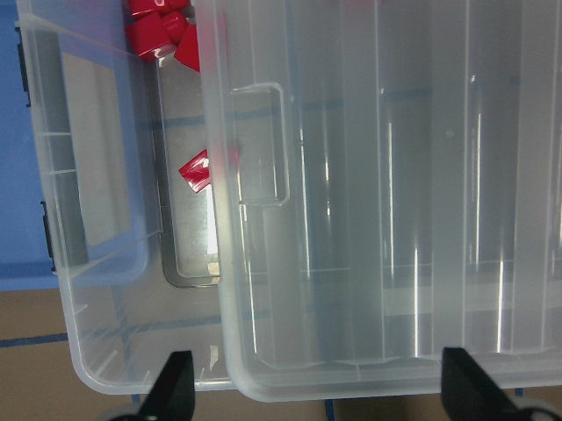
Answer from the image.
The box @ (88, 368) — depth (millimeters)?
303 millimeters
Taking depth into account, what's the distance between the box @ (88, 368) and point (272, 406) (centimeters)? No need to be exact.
27 centimeters
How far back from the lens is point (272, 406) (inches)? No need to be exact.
20 inches
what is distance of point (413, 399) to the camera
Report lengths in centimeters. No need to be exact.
50 centimeters
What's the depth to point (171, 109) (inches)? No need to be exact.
17 inches
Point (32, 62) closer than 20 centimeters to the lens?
nope
